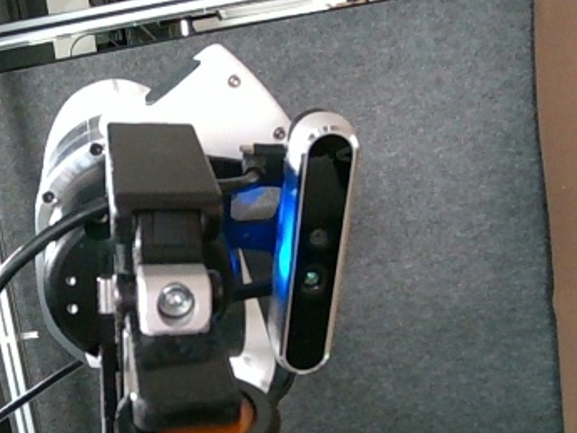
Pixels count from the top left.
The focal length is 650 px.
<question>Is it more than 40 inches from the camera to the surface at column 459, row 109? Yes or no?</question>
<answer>Yes.</answer>
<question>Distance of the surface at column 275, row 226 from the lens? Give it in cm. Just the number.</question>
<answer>27.1</answer>
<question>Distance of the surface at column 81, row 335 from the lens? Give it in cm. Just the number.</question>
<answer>25.3</answer>
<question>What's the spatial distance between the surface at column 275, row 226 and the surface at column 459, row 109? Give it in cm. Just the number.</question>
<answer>118.0</answer>
